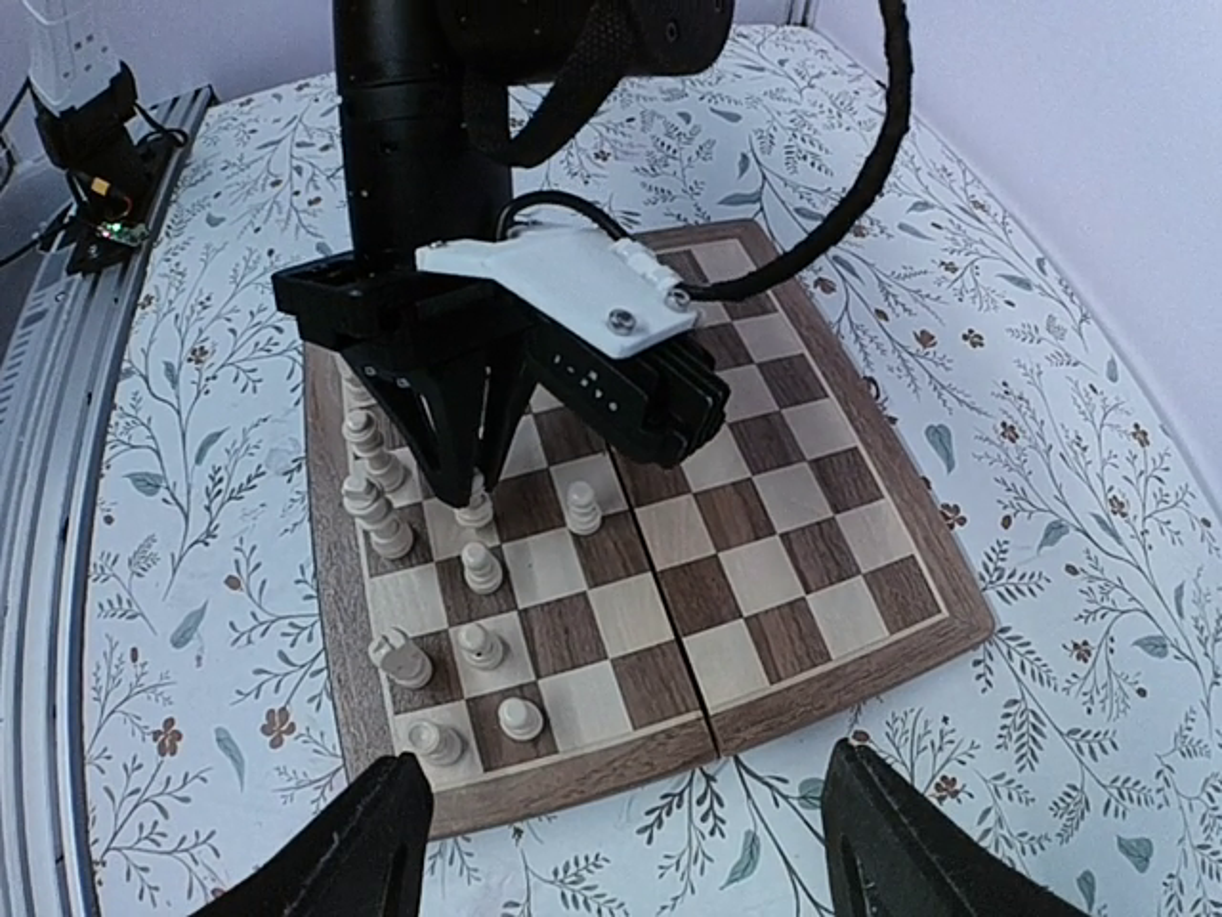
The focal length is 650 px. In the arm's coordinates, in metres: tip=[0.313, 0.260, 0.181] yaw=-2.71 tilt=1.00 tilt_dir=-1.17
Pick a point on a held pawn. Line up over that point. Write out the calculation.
Held pawn: at (472, 509)
Spot straight below the gripper: (601, 805)
Error right in the image ≈ -0.053 m
Error up in the image ≈ 0.117 m
Image right, in the arm's axes = (cos(yaw), sin(yaw)) = (cos(-2.71), sin(-2.71)) = (-0.908, -0.418)
Image up, in the arm's axes = (-sin(yaw), cos(yaw)) = (0.418, -0.908)
Move = error right × image right + error up × image up = -0.053 × (-0.908, -0.418) + 0.117 × (0.418, -0.908) = (0.097, -0.084) m
Goal = tip + move = (0.313, 0.260) + (0.097, -0.084) = (0.410, 0.176) m
Length of the move = √(0.097² + (-0.084)²) = 0.128 m
Lined up before the move (within 0.02 m)? 0.128 ≥ 0.02, so no
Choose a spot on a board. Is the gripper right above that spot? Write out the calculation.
Board: at (802, 516)
Spot straight below the gripper: (601, 805)
Error right in the image ≈ 0.091 m
Error up in the image ≈ 0.120 m
Image right, in the arm's axes = (cos(yaw), sin(yaw)) = (cos(-2.71), sin(-2.71)) = (-0.908, -0.418)
Image up, in the arm's axes = (-sin(yaw), cos(yaw)) = (0.418, -0.908)
Move = error right × image right + error up × image up = 0.091 × (-0.908, -0.418) + 0.120 × (0.418, -0.908) = (-0.032, -0.147) m
Goal = tip + move = (0.313, 0.260) + (-0.032, -0.147) = (0.281, 0.113) m
Length of the move = √((-0.032)² + (-0.147)²) = 0.150 m
Lined up (within 0.02 m)? 0.150 ≥ 0.02, so no
